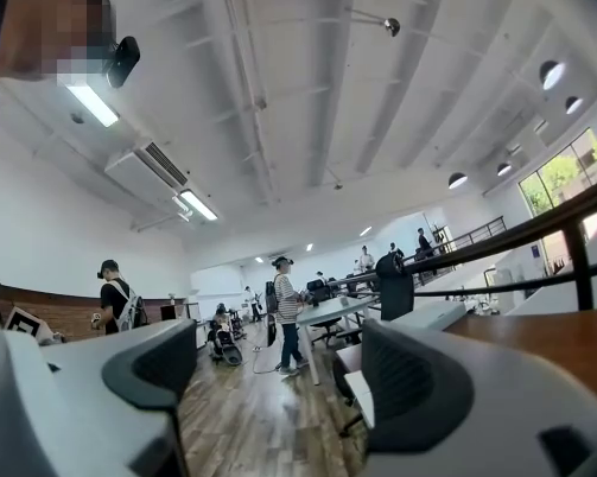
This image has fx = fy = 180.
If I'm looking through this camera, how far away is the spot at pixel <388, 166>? 4791 millimeters
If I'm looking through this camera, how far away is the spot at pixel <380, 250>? 5163 millimeters
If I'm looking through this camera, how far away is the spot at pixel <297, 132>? 2914 millimeters
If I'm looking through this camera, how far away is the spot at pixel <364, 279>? 2096 millimeters
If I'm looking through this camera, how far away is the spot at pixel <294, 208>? 4726 millimeters
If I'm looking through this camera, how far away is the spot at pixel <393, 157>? 4411 millimeters
